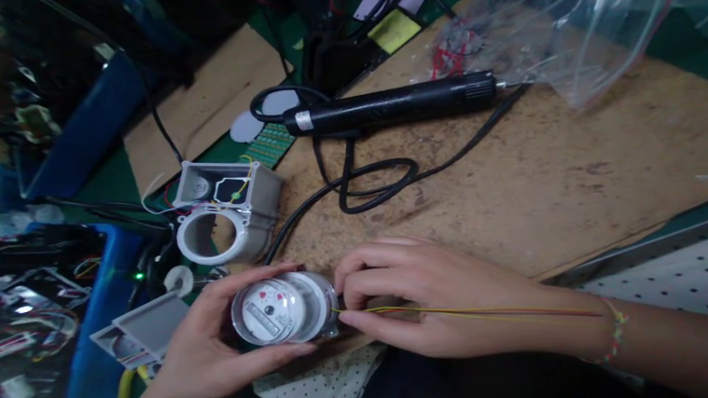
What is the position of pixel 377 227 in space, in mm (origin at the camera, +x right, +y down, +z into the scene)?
(23, 37, 276)

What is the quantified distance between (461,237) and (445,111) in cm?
14.2

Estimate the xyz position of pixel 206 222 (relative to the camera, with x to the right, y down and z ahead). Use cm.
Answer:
(-17.8, 3.9, 34.9)

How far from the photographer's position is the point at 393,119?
0.28 m

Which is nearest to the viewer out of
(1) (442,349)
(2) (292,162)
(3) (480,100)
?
(1) (442,349)

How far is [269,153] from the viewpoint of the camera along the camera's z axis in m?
0.39

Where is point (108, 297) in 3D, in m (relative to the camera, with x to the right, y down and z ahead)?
(-0.361, 0.192, 0.405)

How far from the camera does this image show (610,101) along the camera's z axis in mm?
224

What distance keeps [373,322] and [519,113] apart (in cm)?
24.5

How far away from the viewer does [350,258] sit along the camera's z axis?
7.85 inches

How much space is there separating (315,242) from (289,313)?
0.12m

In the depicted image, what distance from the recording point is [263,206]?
1.063 feet

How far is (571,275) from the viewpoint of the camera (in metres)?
0.32

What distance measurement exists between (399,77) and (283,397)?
2.254ft

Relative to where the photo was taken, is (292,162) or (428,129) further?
(292,162)

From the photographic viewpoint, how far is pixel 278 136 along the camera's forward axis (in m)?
0.40

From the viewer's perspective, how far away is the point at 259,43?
501mm

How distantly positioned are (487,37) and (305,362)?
43.1 centimetres

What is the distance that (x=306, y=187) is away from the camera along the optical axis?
34.1 centimetres

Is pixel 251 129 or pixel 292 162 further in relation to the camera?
pixel 251 129

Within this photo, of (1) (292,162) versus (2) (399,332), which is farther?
(1) (292,162)

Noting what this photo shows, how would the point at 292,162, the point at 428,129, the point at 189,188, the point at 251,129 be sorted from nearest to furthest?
the point at 428,129 → the point at 189,188 → the point at 292,162 → the point at 251,129

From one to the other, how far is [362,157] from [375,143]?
22 millimetres
